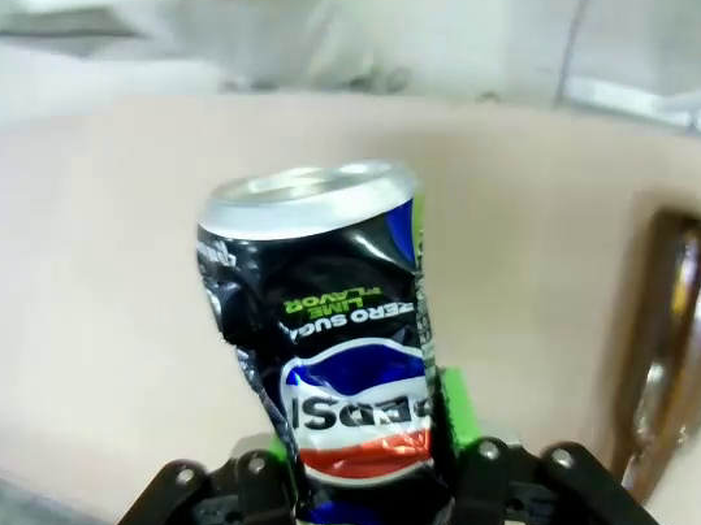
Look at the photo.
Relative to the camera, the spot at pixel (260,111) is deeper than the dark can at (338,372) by 123 mm.
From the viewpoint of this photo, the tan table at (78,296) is 270 mm away.
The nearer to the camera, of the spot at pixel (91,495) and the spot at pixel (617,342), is the spot at pixel (617,342).
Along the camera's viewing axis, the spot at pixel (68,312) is 275 mm out.
